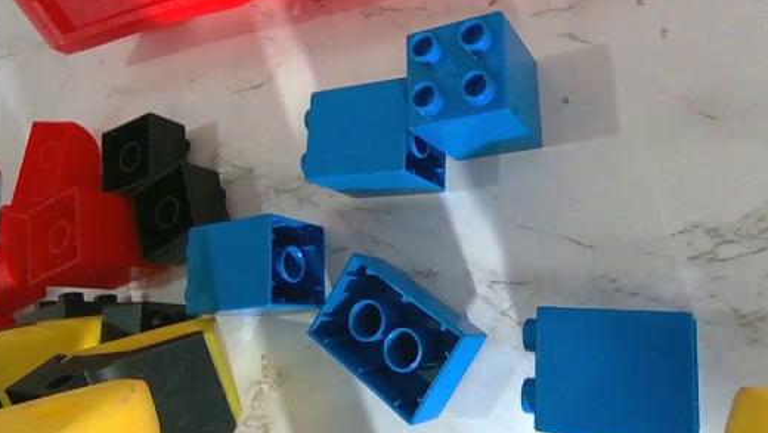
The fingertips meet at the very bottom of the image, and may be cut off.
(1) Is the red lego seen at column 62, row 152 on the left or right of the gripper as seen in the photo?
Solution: left
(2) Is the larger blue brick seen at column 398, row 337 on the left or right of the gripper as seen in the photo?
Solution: left
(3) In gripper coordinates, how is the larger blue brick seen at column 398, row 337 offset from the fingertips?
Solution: left by 1.4cm, down by 4.6cm, forward by 7.6cm
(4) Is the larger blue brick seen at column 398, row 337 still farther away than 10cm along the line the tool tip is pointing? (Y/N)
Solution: N
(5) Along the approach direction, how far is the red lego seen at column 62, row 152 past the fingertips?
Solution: 18.0cm
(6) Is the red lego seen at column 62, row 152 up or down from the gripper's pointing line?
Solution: down
